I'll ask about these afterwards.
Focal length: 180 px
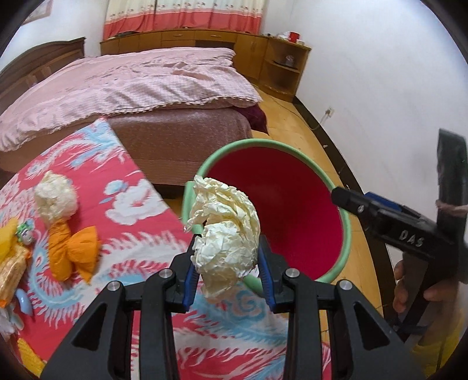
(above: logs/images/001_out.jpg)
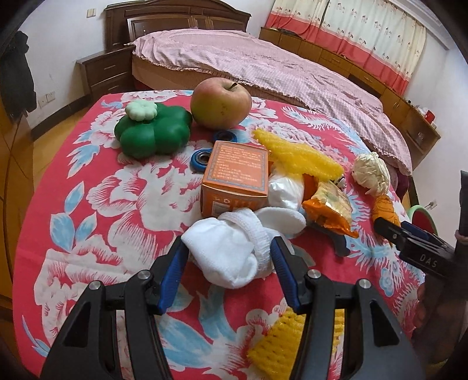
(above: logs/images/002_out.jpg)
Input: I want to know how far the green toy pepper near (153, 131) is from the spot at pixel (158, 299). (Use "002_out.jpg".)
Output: The green toy pepper near (153, 131) and the spot at pixel (158, 299) sit about 0.5 feet from each other.
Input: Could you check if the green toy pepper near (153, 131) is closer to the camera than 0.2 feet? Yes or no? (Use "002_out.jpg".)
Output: no
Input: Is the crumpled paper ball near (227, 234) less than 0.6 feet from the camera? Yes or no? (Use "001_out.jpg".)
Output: yes
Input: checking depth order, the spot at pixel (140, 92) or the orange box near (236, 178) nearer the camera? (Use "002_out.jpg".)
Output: Looking at the spot at pixel (140, 92) and the orange box near (236, 178), what sits nearer the lens is the orange box near (236, 178).
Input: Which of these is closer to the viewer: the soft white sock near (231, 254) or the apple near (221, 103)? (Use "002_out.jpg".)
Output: When the soft white sock near (231, 254) and the apple near (221, 103) are compared by distance to the camera, the closer is the soft white sock.
